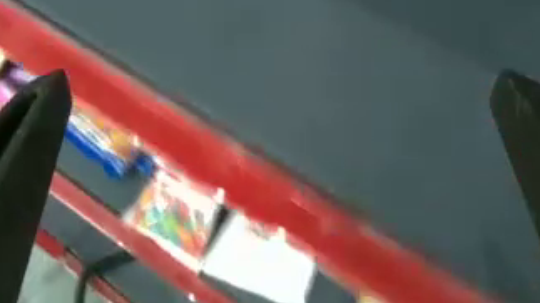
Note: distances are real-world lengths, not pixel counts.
As the crow flies, pixel 96,260 to pixel 71,34 is 83.5 cm.
For pixel 236,148 versus pixel 124,255, the deeper object is pixel 124,255.
In the real scene, pixel 480,107 and pixel 236,148 are separated by 14.8 cm, point to point.
The extra depth of pixel 96,260 over pixel 249,133 is 78.9 cm.
The distance from pixel 465,69 to pixel 124,255 is 90.8 cm.
